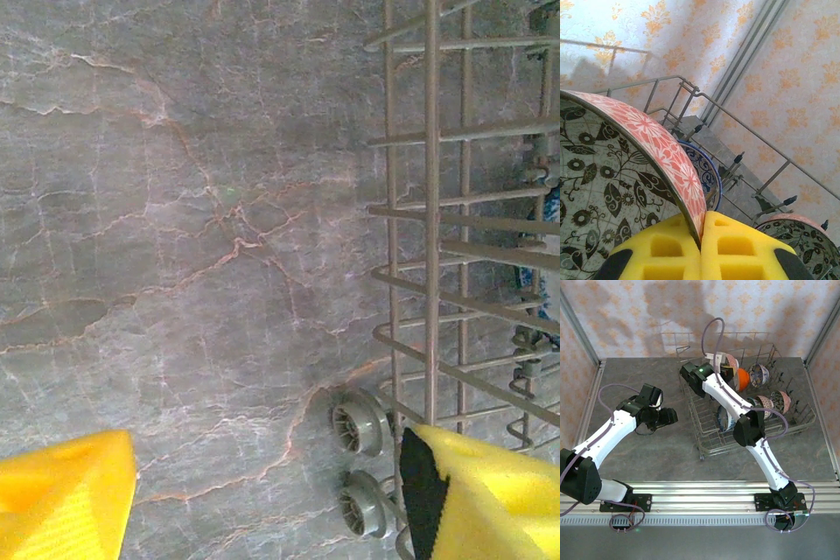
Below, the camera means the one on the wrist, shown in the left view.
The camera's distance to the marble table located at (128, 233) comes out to 20 cm.
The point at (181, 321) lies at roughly 21 cm from the camera.
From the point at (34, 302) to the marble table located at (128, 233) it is 5 cm.
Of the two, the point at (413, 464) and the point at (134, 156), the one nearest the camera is the point at (413, 464).
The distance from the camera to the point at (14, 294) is 18 cm.
